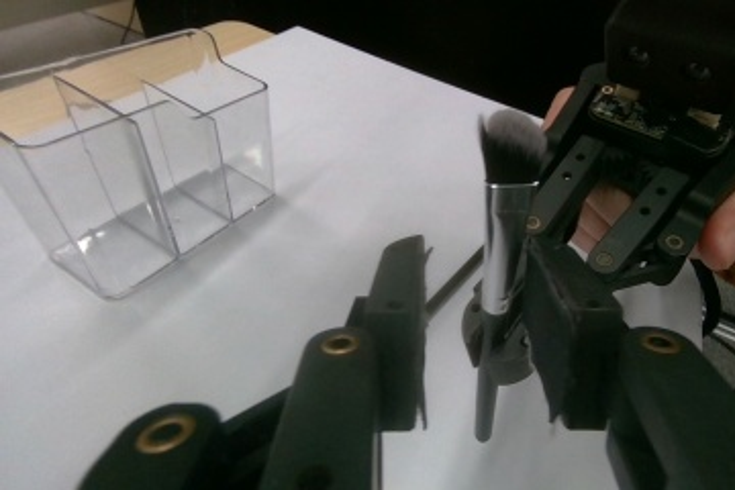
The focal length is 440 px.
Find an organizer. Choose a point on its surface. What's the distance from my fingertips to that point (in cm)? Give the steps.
Where the fingertips would meet: pixel (471, 274), depth ≈ 11.4 cm
Organizer: pixel (135, 158), depth ≈ 21.1 cm
Ahead = object depth − fingertip depth = 21.1 − 11.4 = 9.7 cm
Right of the fingertips ≈ -15.3 cm
Down from the fingertips ≈ -4.9 cm
Distance = √(ahead² + right² + down²) = √(9.7² + (-15.3)² + (-4.9)²) = 18.8 cm
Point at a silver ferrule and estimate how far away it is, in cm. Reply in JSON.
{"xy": [509, 199], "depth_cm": 7.7}
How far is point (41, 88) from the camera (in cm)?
21.1
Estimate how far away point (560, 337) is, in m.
0.078
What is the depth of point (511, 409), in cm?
24.2
